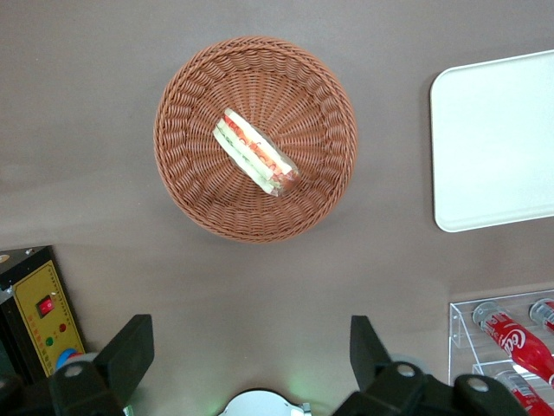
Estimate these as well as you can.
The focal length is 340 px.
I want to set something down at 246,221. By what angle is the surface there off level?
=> about 56°
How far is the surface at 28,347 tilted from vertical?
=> about 4°
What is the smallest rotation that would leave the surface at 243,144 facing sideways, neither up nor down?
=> about 48°
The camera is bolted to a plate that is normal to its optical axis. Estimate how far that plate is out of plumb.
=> about 74°
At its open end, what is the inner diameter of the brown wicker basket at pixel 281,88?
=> about 27.4 cm
